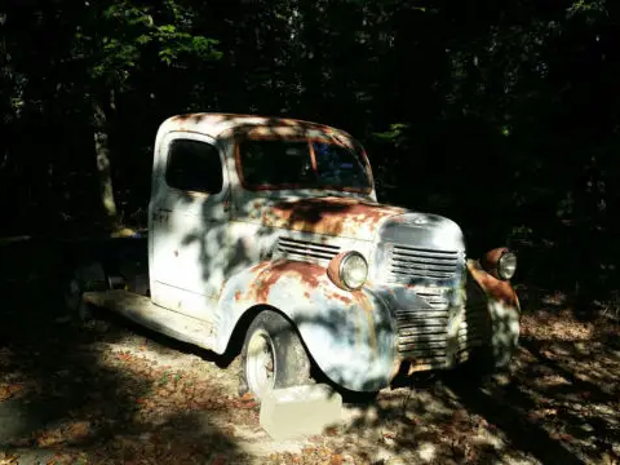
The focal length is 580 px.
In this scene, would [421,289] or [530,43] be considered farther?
[530,43]

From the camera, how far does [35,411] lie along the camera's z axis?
4647mm

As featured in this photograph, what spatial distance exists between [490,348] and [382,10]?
265 inches

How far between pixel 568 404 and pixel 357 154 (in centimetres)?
318

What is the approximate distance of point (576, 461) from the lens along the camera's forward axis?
13.7 feet

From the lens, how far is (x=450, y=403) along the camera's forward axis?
5136mm

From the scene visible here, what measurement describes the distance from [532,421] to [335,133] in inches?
131

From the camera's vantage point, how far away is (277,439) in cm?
420

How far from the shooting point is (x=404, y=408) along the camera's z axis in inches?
194

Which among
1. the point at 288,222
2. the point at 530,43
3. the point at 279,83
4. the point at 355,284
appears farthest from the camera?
the point at 279,83

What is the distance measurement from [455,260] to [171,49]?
7.31 meters

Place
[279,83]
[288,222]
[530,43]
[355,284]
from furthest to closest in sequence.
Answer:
[279,83], [530,43], [288,222], [355,284]

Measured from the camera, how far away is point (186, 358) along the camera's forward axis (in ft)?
19.7

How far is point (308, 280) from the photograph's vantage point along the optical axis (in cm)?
425

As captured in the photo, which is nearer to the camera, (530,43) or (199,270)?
(199,270)

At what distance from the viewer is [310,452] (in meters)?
4.12

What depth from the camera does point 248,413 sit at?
4.62 meters

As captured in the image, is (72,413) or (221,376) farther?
(221,376)

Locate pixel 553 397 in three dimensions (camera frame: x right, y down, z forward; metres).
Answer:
(2.32, 1.57, 5.37)

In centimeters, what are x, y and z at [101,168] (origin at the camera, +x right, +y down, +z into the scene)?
(-479, -147, 1357)

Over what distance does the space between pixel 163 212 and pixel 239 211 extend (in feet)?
3.50

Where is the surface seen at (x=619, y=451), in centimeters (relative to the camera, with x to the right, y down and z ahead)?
(239, 170, 434)

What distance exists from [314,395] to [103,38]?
794cm
